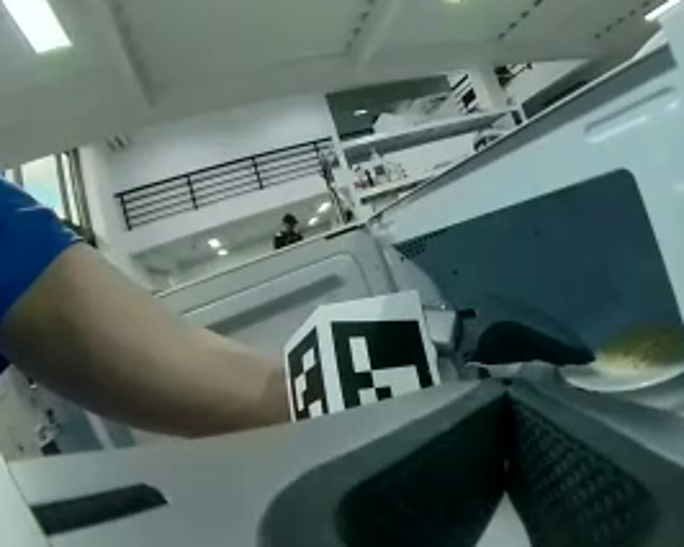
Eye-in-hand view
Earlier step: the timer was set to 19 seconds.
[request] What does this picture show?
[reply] It shows a tilted close-up from a gripper reaching towards an open white appliance-like compartment, with a person's arm and a black-and-white marker cube nearby.
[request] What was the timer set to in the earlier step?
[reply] The timer was set to 19 seconds.
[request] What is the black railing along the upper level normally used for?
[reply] Keeping people from falling
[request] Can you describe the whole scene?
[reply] A dark gripper is in the foreground beside an open white compartment holding a pale dish with something yellowish on it. A bare arm with a blue sleeve reaches in from the left, next to a cube with black-and-white square patterns. Behind them is a bright indoor space with white walls, shelves, an upper-level railing and a person in the distance.
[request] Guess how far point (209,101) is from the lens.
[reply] The camera is 3.30 m from point (209,101).
